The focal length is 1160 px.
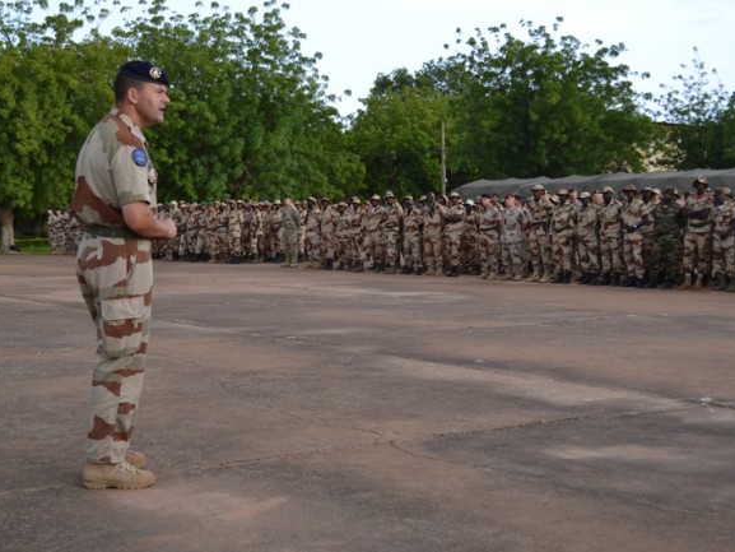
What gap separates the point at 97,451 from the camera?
5051 millimetres

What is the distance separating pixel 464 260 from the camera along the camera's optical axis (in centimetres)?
2567

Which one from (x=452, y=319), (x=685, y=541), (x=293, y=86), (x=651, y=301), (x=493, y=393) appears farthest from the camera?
(x=293, y=86)

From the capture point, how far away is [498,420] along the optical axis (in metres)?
6.69

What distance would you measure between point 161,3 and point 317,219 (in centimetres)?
2619

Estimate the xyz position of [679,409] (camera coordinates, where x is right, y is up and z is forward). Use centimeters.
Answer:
(189, -81, 703)

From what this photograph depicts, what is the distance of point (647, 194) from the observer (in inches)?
809

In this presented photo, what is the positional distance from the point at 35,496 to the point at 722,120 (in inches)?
1978

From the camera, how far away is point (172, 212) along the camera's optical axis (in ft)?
122

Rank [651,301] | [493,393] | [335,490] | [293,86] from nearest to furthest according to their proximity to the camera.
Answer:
[335,490] → [493,393] → [651,301] → [293,86]

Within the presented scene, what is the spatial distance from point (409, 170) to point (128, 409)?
2522 inches

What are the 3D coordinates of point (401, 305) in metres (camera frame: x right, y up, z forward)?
(0.47, -0.40, 15.84)

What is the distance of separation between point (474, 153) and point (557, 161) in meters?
3.51

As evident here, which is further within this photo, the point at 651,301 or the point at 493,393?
the point at 651,301

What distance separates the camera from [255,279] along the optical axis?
2344 cm

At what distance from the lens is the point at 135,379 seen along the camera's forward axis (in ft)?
16.8

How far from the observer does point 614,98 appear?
4909 cm

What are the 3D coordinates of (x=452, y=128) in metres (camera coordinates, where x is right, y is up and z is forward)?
(4.97, 8.61, 67.75)

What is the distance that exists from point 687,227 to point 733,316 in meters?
6.00

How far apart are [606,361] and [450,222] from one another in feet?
51.3

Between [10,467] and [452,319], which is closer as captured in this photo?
[10,467]

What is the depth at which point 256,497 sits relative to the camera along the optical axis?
4.88 m

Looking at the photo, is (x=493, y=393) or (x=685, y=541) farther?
(x=493, y=393)
